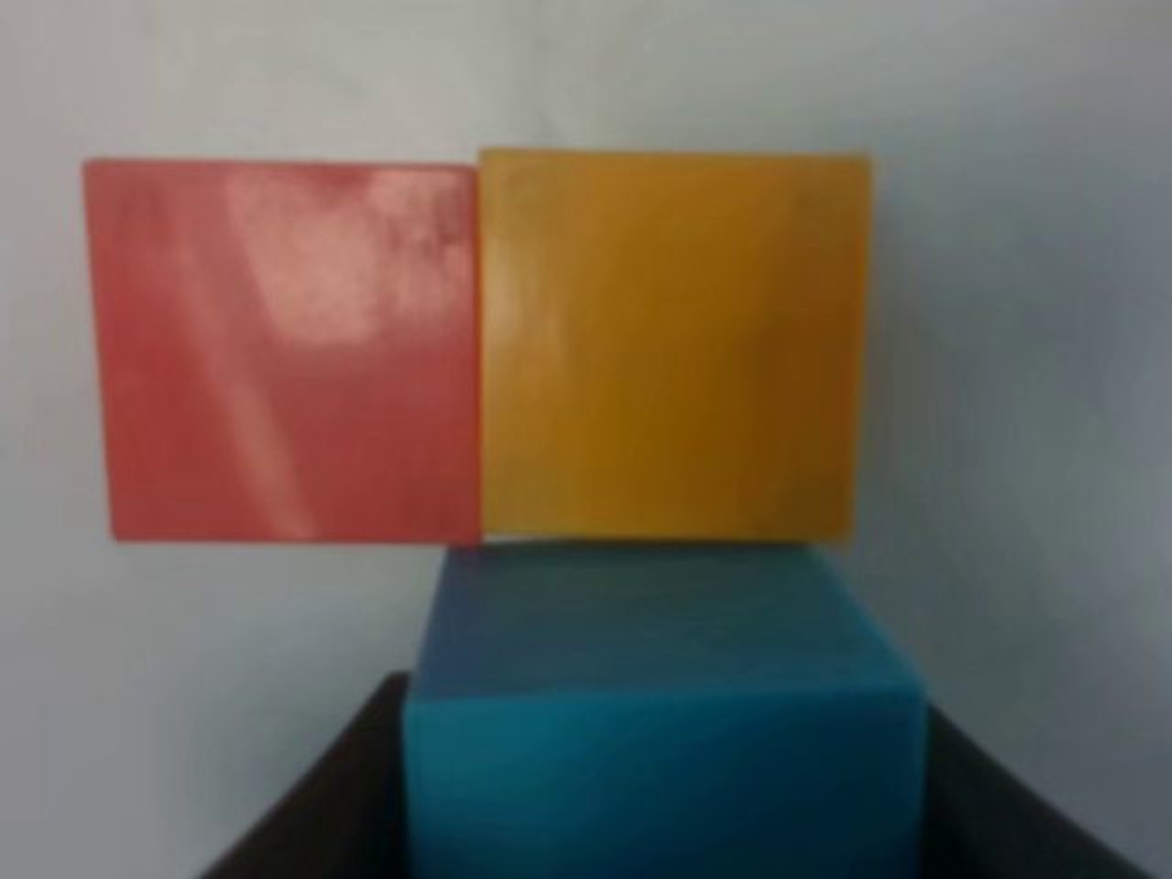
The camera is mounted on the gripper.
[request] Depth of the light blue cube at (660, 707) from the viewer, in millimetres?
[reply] 101
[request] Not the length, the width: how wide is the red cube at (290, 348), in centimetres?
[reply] 4.1
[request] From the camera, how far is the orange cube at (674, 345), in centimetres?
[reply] 12.1
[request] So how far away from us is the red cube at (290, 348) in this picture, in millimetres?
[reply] 123
